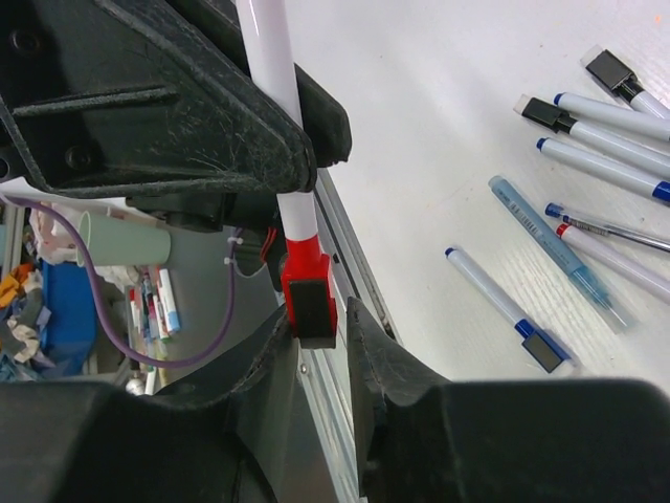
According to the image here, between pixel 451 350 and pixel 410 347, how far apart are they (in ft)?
0.119

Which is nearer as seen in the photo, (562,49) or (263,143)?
(263,143)

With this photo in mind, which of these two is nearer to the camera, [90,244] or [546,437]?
[546,437]

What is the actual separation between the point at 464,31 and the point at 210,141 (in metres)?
0.285

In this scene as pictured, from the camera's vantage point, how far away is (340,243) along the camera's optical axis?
0.393m

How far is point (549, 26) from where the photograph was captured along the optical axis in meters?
0.262

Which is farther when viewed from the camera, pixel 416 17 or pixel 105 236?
pixel 105 236

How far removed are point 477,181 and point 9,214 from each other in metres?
2.348

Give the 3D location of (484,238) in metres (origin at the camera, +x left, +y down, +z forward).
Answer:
(-0.101, -0.011, 0.283)

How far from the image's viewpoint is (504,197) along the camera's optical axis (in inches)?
10.44

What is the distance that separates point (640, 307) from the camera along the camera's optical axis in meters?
0.213

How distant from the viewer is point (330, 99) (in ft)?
0.320

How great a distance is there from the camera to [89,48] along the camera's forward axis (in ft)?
0.327

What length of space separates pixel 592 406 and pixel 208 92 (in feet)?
0.290

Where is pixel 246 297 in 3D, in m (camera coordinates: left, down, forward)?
(0.111, 0.053, 0.510)

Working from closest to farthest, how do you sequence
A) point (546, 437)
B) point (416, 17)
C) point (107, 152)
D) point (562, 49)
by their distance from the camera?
point (546, 437) → point (107, 152) → point (562, 49) → point (416, 17)

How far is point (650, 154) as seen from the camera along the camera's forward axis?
209 mm

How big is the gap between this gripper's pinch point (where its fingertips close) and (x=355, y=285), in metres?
0.225

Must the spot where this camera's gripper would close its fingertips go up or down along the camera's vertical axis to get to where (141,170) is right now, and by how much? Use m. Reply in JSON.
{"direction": "up", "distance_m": 0.043}

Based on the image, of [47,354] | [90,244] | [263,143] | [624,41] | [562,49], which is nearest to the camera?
[263,143]

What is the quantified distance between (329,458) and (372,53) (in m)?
0.376

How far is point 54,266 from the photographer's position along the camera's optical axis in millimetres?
1728

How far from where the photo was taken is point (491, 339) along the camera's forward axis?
10.72 inches

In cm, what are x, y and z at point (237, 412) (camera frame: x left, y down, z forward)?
(1.5, 2.4, 6.2)

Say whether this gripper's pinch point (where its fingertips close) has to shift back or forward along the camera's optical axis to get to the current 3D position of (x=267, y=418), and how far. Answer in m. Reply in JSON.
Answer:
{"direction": "back", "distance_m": 0.063}

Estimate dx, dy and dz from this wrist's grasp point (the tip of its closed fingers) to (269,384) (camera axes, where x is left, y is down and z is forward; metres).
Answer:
(0.009, 0.008, -0.061)

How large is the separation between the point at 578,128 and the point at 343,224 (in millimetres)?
211
